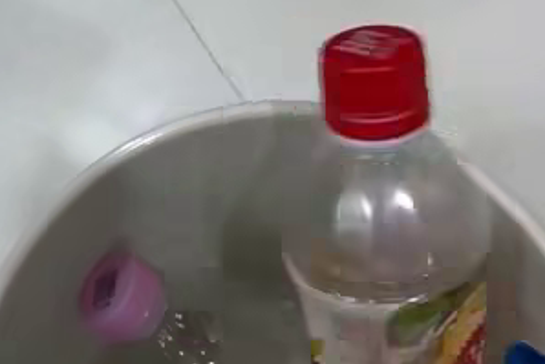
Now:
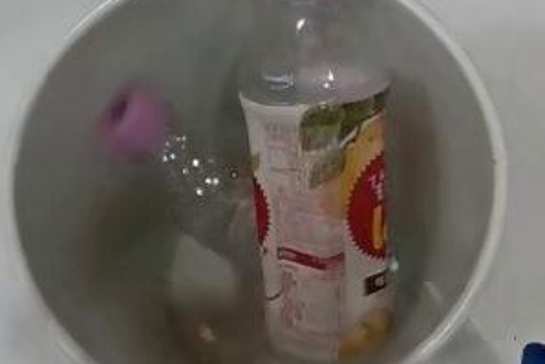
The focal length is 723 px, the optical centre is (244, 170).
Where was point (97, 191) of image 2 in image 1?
out of view
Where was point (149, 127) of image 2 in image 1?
[145, 309]
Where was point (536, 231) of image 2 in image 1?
out of view
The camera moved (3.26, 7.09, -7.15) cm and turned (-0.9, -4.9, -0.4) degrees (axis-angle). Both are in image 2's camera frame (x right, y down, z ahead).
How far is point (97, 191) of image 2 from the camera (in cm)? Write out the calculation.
Match in image 1: out of view, so can't triangulate
Estimated depth ~ 37.3 cm
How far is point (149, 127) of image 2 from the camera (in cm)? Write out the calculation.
Match in image 1: (145, 309)
Lens distortion: small
With the camera's turn undone = (145, 309) rotated by (0.9, 4.9, 0.4) degrees = (207, 296)
Disparity in y = 296 - 127 = 169 px
Pixels from centre = 296 - 170 = 126 px
Depth = (focal length * move down - pixels from centre * move ahead) / disparity = (723 * 7.09 - 126 * (-7.15)) / 169 = (5126.07 - (-900.9)) / 169 = 6026.97 / 169 = 35.7 cm
